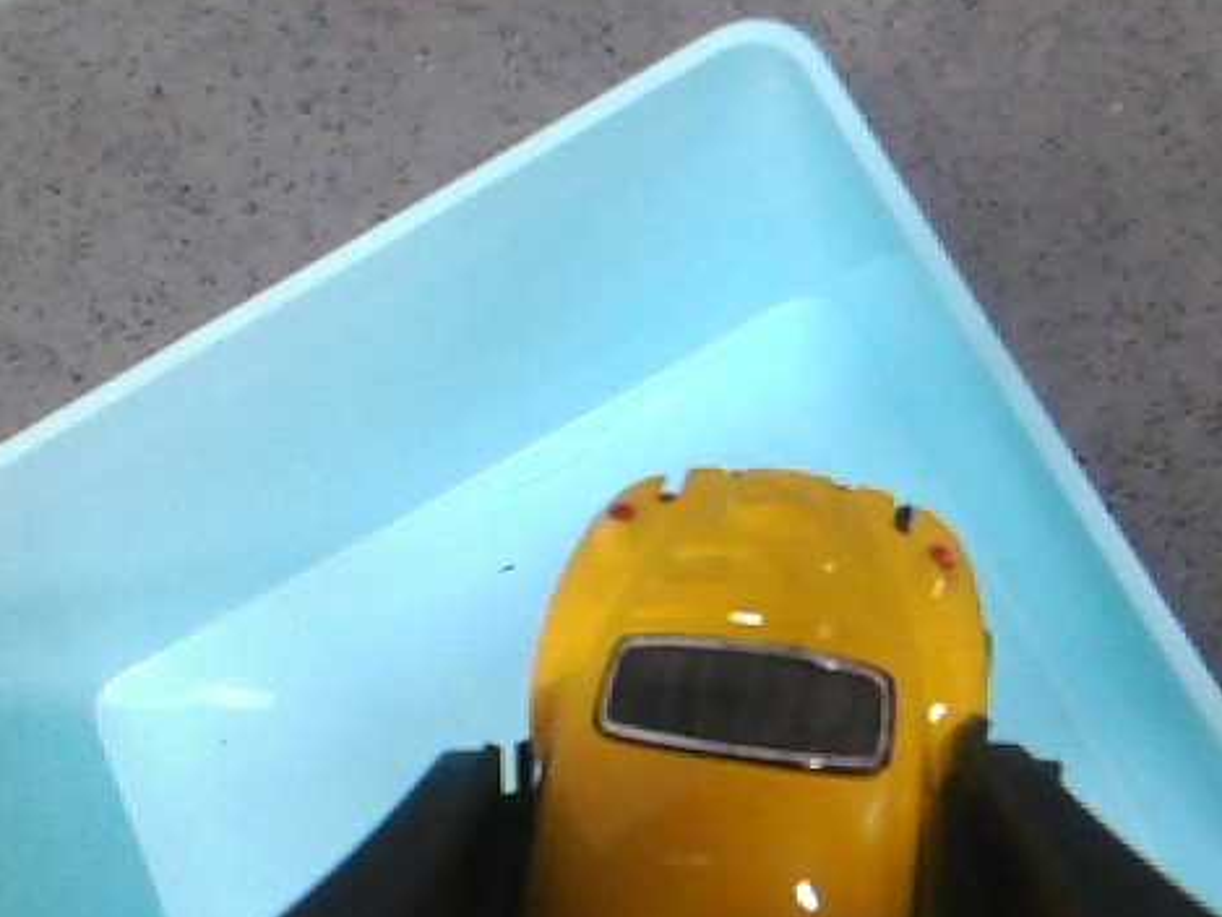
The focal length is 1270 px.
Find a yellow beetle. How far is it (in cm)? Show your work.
Position in the image: (759, 683)
Endpoints: (537, 834), (933, 877)
Size in pixels = √((933 - 537)² + (877 - 834)²) = 398 px
Real size ≈ 3.6 cm
Depth = focal length × real size / size in pixels = 1270 × 3.6 / 398 = 11.5 cm
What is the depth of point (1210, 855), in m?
0.235
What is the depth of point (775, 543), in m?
0.122
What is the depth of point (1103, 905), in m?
0.087
